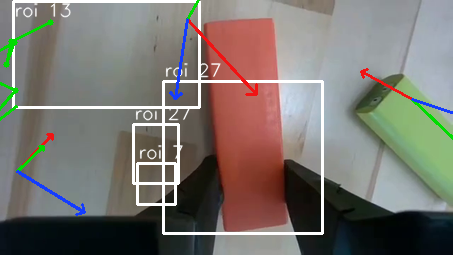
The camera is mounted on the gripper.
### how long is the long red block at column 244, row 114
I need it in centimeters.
8.6 cm.

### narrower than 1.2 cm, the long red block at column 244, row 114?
No.

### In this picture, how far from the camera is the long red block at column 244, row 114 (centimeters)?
9.3 cm.

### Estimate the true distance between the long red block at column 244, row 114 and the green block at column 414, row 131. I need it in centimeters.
7.8 cm.

